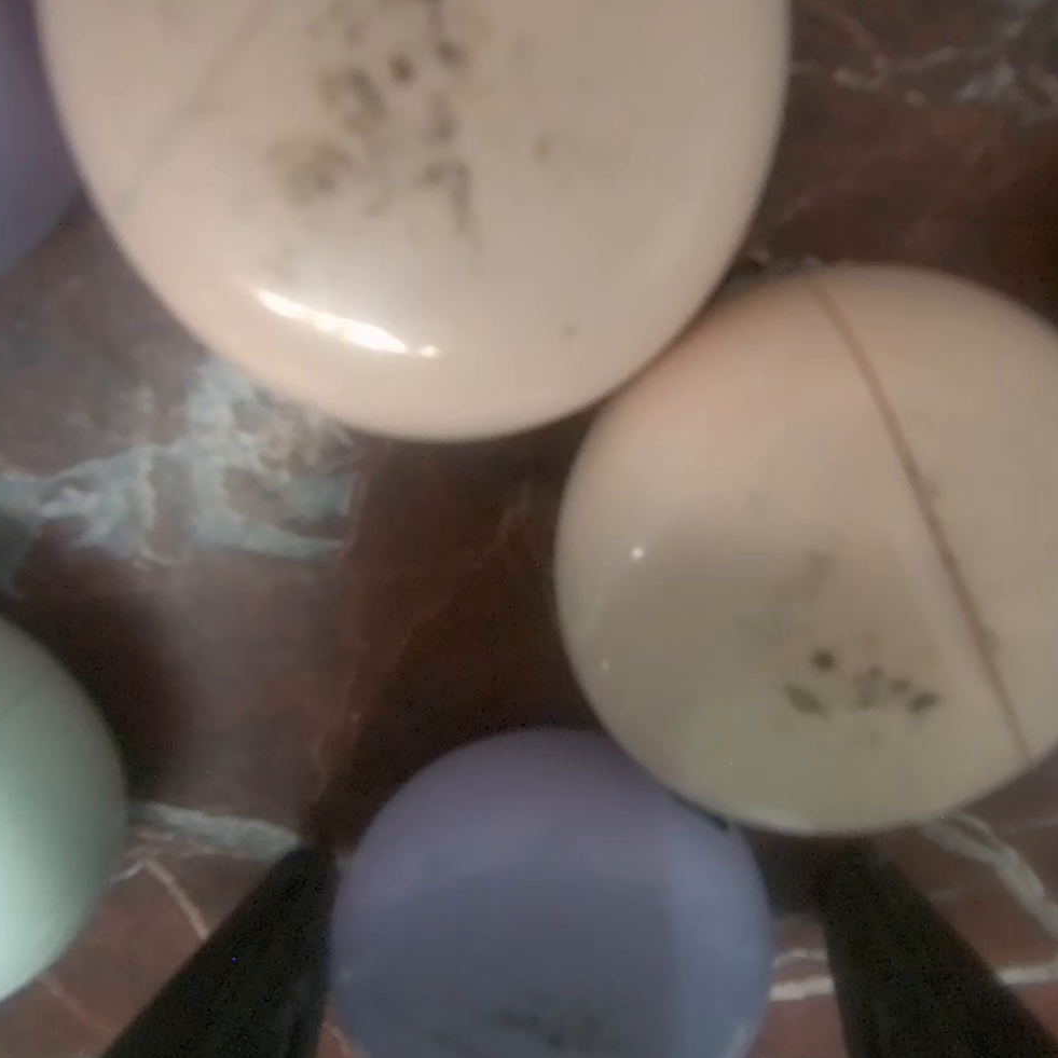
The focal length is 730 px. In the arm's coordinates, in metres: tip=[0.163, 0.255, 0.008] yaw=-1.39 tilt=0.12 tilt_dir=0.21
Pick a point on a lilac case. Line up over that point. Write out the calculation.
Lilac case: pixel (552, 946)
Going straight down, the gripper lands at: (580, 886)
Gap right in the image ≈ -0.003 m
Gap up in the image ≈ 0.012 m, ignoring height (the point only appears below the landing spot because of the viewpoint)
Image right, in the arm's axes = (cos(yaw), sin(yaw)) = (cos(-1.39), sin(-1.39)) = (0.180, -0.984)
Image up, in the arm's axes = (-sin(yaw), cos(yaw)) = (0.984, 0.180)
Move = gap right × image right + gap up × image up = -0.003 × (0.180, -0.984) + 0.012 × (0.984, 0.180) = (0.011, 0.005) m
Target = tip + move = (0.163, 0.255) + (0.011, 0.005) = (0.174, 0.260) m
Length of the move = √(0.011² + 0.005²) = 0.012 m
Lined up before the move (within 0.02 m)? 0.012 < 0.02, so yes
